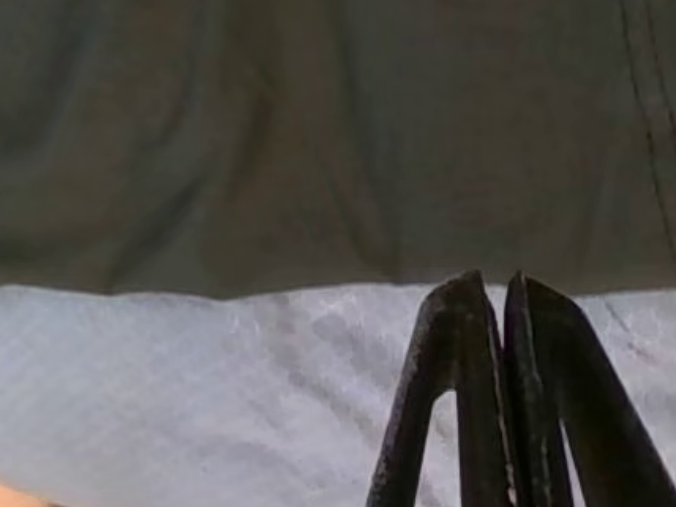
Q1. Can you measure the point at 198,338 to the point at 656,130?
(A) 9.4 cm
(B) 6.6 cm
(C) 13.3 cm
(D) 18.9 cm
A1. D

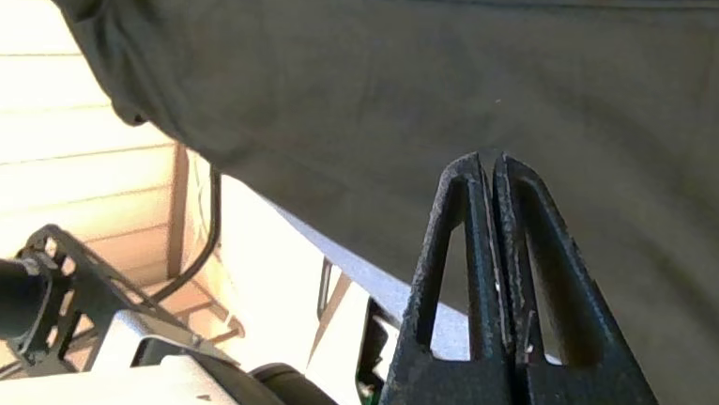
Q2. Can you measure the point at 672,204 to the point at 51,49?
(A) 88.2 cm
(B) 61.2 cm
(C) 127.3 cm
A2. C

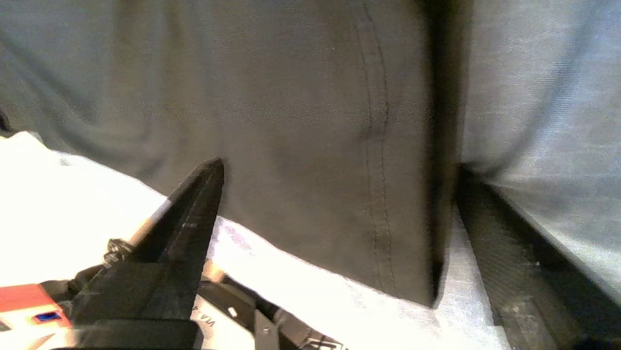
Q3. Can you measure the point at 200,138 to the point at 106,81?
(A) 9.7 cm
(B) 4.7 cm
A3. A

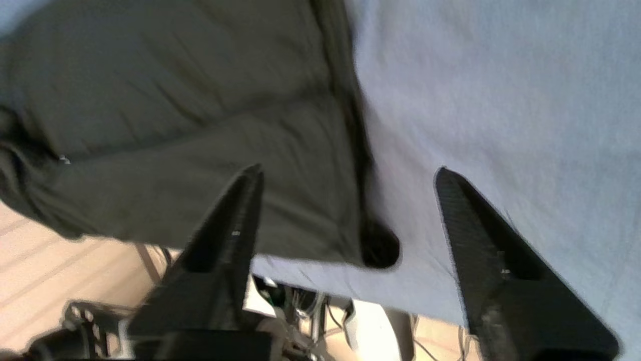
Q4. Can you measure the point at 79,292 to the point at 374,126?
(A) 107.5 cm
(B) 76.5 cm
(C) 150.9 cm
(D) 211.9 cm
A4. C

